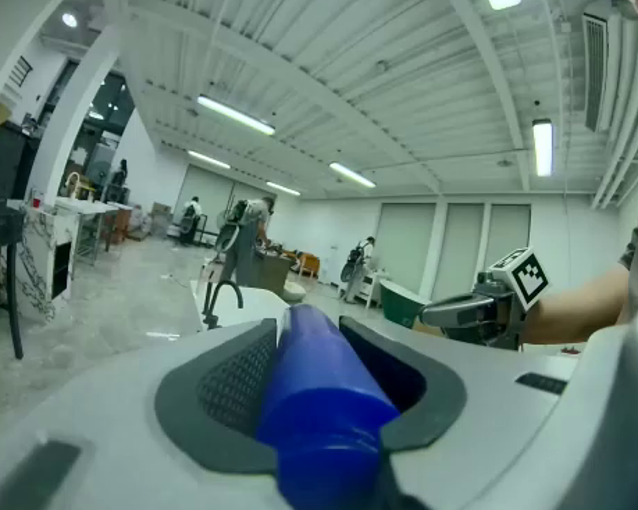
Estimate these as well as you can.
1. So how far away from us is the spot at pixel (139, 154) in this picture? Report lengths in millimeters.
Around 4542 mm.
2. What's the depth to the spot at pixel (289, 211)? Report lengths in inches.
Estimated at 279.0 in.
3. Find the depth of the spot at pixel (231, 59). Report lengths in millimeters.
1646 mm from the camera.
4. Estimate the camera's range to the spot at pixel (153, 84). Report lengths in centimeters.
Approximately 209.5 cm.
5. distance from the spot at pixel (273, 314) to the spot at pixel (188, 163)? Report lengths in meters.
~6.203 m
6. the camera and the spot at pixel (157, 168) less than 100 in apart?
no
